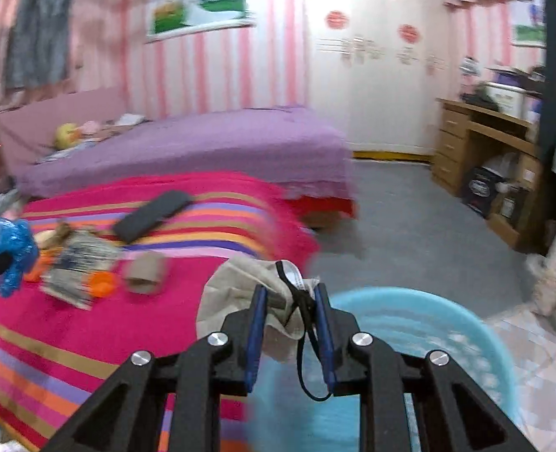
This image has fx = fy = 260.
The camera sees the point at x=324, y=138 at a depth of 103.2 cm.
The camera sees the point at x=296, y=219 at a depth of 54.6 cm.
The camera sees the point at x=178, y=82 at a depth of 253.1 cm.
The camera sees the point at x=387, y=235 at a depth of 125.7 cm.
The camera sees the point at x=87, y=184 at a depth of 105.2 cm.
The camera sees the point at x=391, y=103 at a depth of 212.2 cm.
